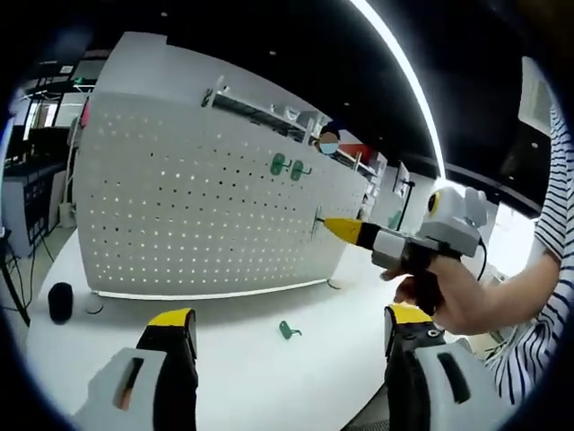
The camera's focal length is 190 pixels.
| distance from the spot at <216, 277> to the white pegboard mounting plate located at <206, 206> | 0.157 metres |
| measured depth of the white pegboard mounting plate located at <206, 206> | 0.313 metres |
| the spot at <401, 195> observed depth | 2.035 metres |
